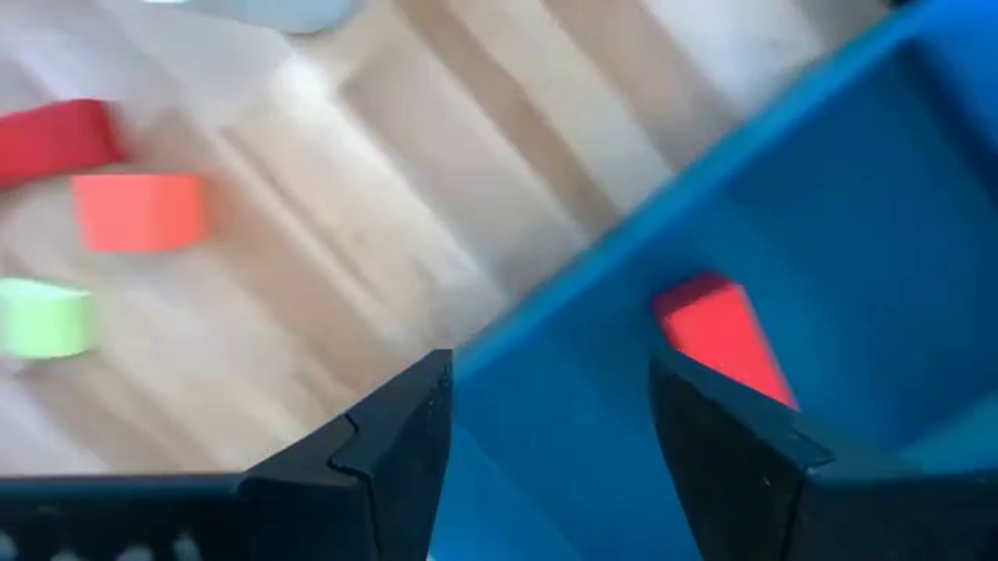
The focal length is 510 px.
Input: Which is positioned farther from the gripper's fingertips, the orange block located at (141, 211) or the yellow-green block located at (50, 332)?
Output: the yellow-green block
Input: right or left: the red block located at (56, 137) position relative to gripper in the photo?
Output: left
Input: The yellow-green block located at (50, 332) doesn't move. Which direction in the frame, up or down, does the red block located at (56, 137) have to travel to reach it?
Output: down
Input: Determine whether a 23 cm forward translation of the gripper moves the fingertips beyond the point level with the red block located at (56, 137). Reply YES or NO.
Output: YES
